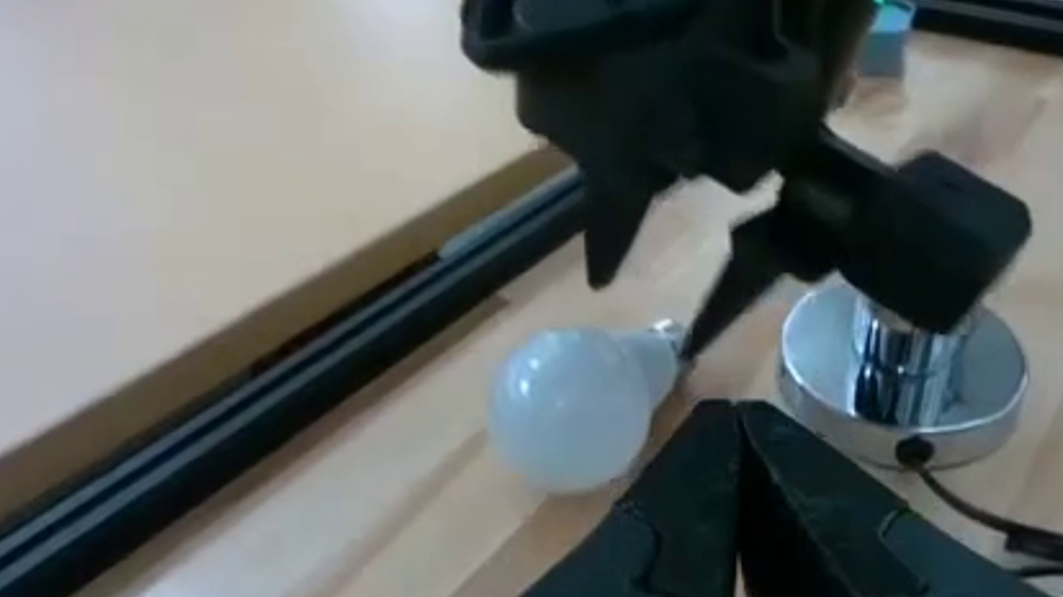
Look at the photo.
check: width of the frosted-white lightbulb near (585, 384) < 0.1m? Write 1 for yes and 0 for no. 1
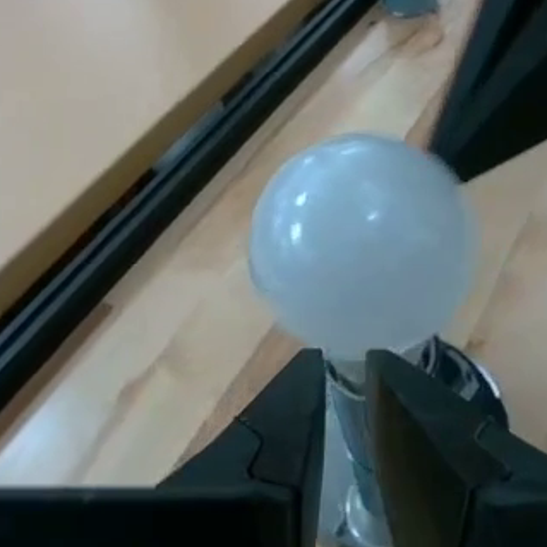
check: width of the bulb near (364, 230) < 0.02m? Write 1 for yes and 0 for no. 0
